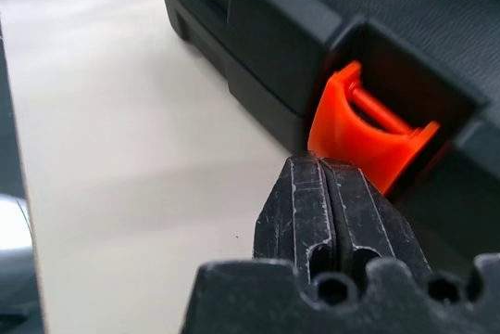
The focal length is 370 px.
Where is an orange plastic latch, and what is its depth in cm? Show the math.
Location: (366, 124)
Opposite edges: (321, 97), (409, 164)
Size in the image = √((409 - 321)² + (164 - 97)²) = 111 px
Physical size ≈ 2.7 cm
Distance = focal length · physical size / size in the image = 370 · 2.7 / 111 = 9.0 cm
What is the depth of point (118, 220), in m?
0.11
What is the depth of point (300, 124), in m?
0.11
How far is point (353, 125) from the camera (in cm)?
8.7
